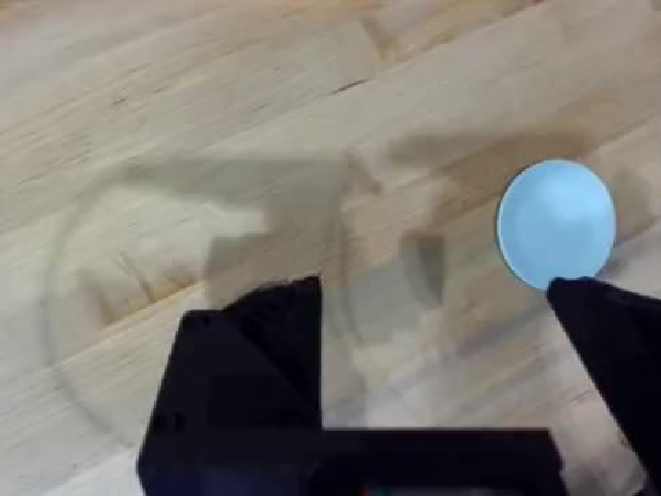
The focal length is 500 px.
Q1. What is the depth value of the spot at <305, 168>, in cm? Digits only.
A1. 40.1

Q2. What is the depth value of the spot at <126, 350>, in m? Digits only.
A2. 0.376

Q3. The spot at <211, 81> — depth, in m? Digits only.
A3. 0.384

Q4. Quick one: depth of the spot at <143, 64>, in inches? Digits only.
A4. 14.7

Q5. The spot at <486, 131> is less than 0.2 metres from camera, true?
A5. No

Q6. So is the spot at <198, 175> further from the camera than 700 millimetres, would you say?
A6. No

